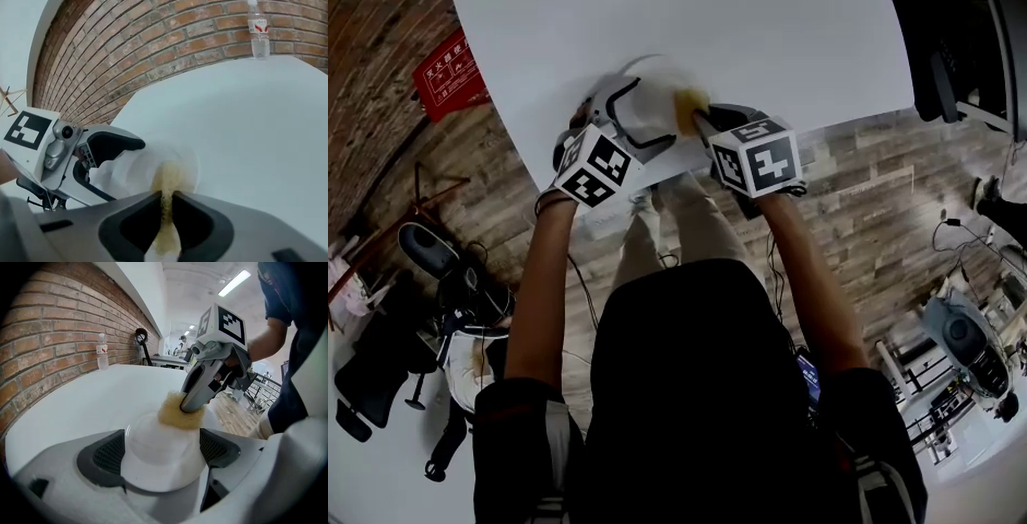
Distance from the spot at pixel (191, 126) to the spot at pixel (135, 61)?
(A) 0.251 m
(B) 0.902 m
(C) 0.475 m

C

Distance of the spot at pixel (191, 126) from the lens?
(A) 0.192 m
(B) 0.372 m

A

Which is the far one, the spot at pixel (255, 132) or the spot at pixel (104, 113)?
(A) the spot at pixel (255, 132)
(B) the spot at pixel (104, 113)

B

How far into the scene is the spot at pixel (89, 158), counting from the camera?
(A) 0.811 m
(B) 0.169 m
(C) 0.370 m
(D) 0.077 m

B

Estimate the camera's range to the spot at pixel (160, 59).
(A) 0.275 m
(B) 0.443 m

B

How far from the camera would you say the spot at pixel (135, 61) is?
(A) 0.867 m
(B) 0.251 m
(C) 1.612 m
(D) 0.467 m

D

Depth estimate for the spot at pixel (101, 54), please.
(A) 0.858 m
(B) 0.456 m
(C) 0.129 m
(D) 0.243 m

B

